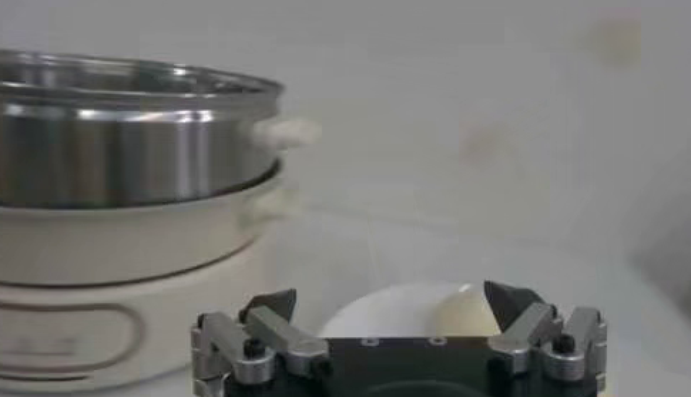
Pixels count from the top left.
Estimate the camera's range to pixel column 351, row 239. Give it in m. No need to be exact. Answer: 0.73
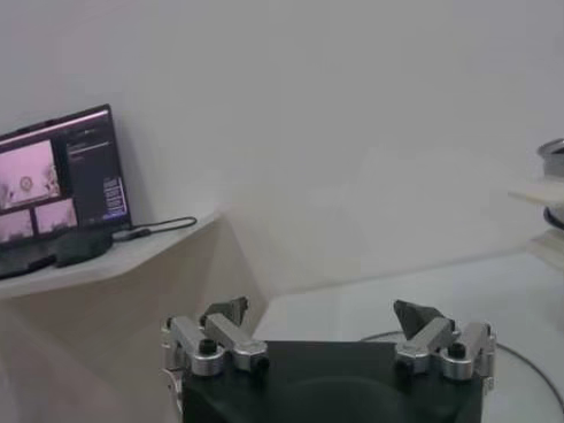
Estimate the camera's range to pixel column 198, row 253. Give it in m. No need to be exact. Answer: 0.82
